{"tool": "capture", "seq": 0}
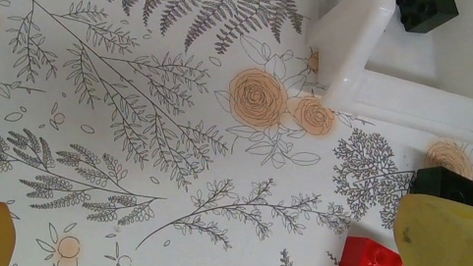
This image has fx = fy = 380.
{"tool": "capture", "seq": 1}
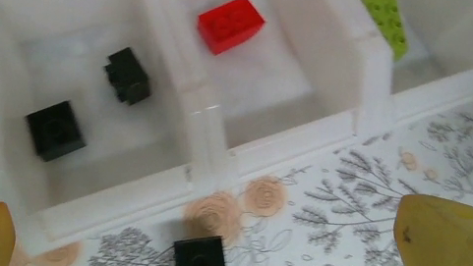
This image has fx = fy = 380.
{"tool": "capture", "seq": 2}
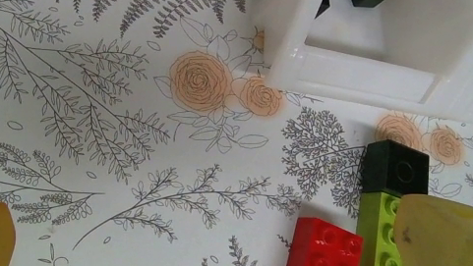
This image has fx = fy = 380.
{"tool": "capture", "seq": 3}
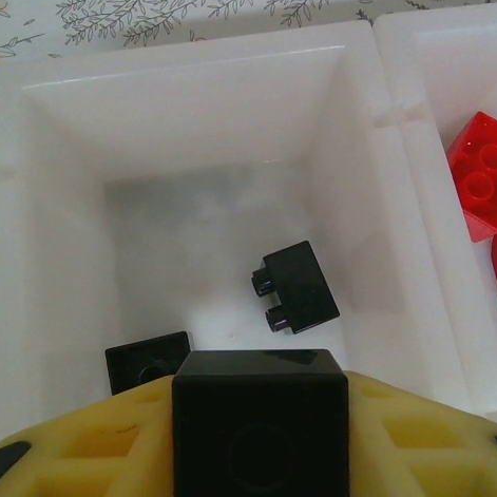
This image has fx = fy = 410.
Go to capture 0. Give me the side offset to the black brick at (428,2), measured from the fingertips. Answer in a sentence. To be in line with the black brick at (428,2), the fingertips should slide 16.6 cm right.
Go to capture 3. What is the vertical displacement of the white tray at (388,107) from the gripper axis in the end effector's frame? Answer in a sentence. Viewed through the wrist-mounted camera, the white tray at (388,107) is displaced vertically from the gripper's boresight by 5.5 cm up.
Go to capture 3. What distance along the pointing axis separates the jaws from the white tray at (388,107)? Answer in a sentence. Only counting the approach direction, the white tray at (388,107) is forward of the fingertip plane by 6.0 cm.
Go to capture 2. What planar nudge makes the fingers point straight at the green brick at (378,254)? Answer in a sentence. Lining up the fingers on the green brick at (378,254) means moving them 10.0 cm right and 11.0 cm down.
